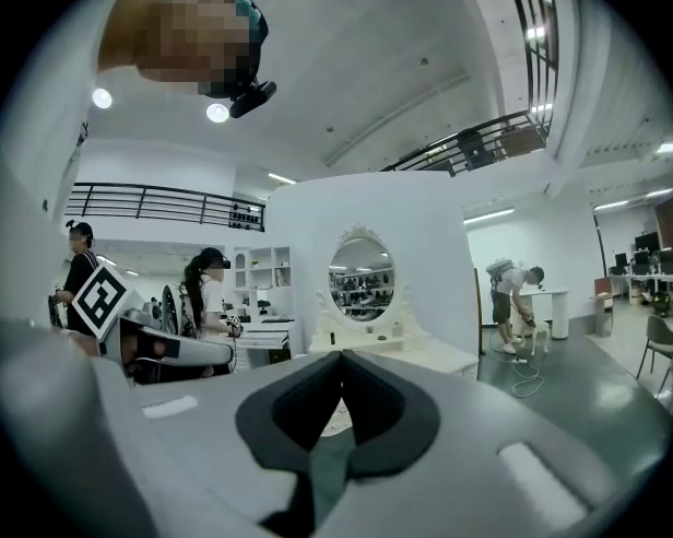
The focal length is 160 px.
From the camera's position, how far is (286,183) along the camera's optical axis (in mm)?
4870

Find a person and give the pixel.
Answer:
[205, 300]

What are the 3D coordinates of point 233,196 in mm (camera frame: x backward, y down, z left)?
(-4004, -2032, 2897)

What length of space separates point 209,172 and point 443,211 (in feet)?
16.057

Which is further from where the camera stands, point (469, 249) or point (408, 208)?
point (408, 208)

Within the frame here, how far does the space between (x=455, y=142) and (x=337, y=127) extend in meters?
3.163

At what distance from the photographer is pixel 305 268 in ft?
7.158

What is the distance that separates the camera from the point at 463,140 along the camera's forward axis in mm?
2052

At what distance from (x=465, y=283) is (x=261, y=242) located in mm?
3948

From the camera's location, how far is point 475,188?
208.1cm

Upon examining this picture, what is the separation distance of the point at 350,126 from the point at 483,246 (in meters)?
4.648

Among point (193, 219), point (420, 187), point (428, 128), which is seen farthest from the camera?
point (428, 128)

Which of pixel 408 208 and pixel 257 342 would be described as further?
pixel 257 342

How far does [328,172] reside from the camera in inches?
213.68

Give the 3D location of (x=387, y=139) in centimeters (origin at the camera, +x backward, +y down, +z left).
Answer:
(-431.7, -410.7, -158.5)

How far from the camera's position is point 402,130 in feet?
12.985

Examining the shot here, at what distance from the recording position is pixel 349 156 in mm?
4959

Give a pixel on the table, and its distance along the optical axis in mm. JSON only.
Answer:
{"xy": [436, 357], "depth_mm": 744}

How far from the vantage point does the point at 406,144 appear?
4.450m
